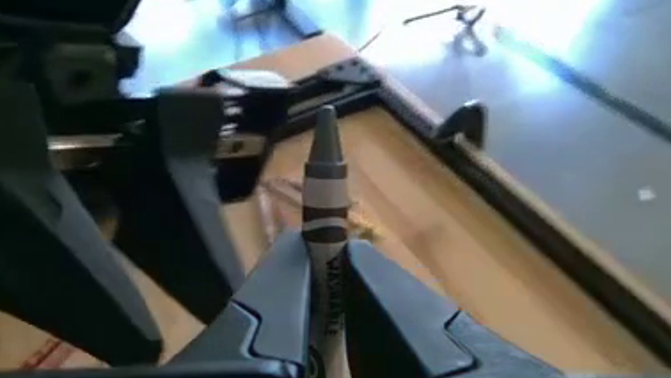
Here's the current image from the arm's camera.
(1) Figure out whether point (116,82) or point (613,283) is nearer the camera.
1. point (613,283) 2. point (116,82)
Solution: 2. point (116,82)
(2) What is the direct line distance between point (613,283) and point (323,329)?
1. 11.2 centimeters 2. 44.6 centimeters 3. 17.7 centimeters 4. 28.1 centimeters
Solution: 2. 44.6 centimeters
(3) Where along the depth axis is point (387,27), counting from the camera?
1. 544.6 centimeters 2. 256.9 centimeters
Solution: 2. 256.9 centimeters
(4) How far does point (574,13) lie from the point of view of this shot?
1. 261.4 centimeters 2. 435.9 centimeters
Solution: 1. 261.4 centimeters
